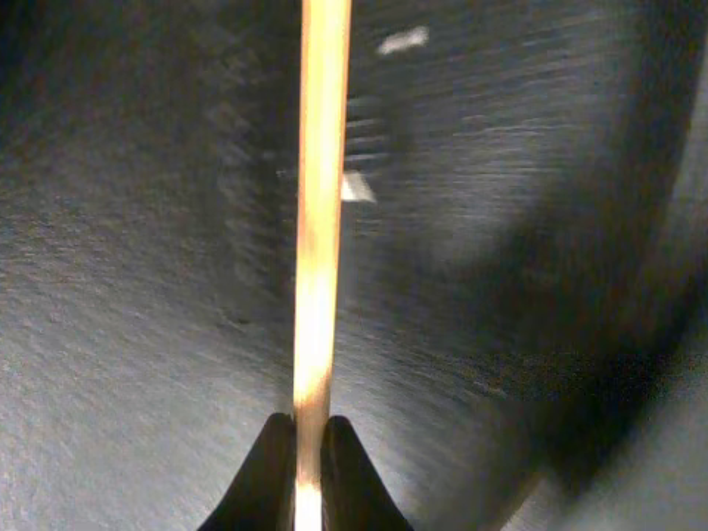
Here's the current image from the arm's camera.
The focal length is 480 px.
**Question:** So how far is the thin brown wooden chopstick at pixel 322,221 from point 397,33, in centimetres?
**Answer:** It comes to 3.6 cm.

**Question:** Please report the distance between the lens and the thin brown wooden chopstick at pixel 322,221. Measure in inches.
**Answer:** Maybe 3.4 in.

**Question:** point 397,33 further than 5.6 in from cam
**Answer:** no

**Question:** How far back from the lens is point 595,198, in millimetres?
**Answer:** Around 100 mm.

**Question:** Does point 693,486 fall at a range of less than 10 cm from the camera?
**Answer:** no

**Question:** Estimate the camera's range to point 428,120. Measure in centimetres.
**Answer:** Point 428,120 sits about 9.2 cm away.

